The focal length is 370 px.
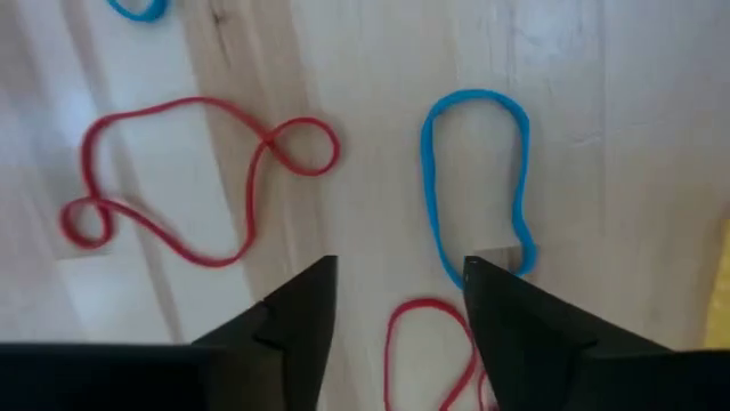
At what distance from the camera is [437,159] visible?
0.413 ft

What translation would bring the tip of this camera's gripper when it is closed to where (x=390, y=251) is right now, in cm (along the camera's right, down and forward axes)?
(-0.1, -0.2, 2.8)

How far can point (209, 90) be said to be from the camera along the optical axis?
13.0cm

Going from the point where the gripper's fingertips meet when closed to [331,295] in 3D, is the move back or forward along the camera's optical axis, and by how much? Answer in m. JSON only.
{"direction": "back", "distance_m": 0.018}

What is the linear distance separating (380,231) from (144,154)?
0.312ft

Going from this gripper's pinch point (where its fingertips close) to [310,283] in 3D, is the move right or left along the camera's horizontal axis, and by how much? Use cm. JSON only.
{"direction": "left", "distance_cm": 2.3}

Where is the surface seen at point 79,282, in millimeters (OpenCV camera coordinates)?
(-127, 33, 162)

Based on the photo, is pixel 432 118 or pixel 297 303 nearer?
pixel 297 303

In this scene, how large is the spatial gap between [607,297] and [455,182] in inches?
2.70

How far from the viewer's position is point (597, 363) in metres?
0.052

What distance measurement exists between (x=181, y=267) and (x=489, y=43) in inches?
5.61

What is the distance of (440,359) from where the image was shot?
0.481ft

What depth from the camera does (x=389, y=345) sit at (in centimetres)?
14.8

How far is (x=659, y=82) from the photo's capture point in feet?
0.362

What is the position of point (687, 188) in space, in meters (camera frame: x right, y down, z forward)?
(0.103, -0.006, 0.117)

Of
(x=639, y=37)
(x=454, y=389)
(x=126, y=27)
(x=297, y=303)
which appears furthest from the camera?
(x=454, y=389)

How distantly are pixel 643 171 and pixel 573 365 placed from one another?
0.298ft

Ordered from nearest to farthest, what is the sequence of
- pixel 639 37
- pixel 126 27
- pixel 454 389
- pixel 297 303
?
pixel 297 303 → pixel 639 37 → pixel 126 27 → pixel 454 389

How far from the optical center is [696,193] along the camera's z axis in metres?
0.117

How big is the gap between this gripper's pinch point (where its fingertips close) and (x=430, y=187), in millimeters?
34

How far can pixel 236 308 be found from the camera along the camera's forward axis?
0.154 meters

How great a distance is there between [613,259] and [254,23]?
14.6 cm

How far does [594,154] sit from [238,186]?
12.4cm

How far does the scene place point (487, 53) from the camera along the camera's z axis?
0.377ft

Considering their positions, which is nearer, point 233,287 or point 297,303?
point 297,303

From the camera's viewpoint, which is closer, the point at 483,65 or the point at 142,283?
the point at 483,65

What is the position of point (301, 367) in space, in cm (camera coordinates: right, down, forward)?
(-1.2, 3.0, 6.9)
